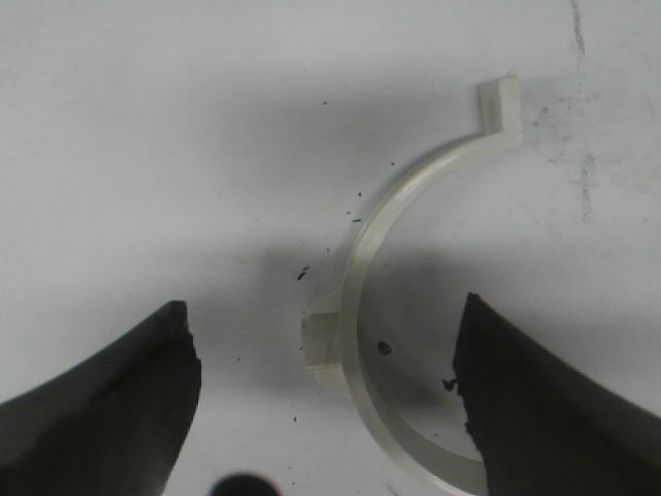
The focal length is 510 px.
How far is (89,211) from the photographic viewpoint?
17.5 centimetres

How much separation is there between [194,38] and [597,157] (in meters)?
0.138

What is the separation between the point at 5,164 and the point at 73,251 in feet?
0.122

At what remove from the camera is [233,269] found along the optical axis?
0.574 feet

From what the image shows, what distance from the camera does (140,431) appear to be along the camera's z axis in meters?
0.091

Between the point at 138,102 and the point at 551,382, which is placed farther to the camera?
the point at 138,102

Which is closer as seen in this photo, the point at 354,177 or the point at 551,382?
the point at 551,382

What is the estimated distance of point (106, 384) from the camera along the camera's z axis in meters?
0.082

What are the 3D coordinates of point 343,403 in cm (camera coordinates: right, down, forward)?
(0.4, 6.3, 17.8)

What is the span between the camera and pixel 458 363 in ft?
0.409

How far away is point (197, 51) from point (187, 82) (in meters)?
0.011

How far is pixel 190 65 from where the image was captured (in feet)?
0.557

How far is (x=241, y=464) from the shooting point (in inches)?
7.14

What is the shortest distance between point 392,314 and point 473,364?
0.204ft

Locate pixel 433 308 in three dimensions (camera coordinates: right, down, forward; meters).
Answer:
(0.035, 0.029, 0.174)

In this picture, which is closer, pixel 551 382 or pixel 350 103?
pixel 551 382

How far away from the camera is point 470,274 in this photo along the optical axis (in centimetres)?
17.2

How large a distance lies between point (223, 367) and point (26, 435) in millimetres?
115

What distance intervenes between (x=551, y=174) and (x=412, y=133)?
0.048 metres

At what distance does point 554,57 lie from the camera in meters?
0.165

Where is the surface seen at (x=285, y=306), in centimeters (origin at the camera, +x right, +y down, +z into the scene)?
(-1.6, 2.8, 17.6)
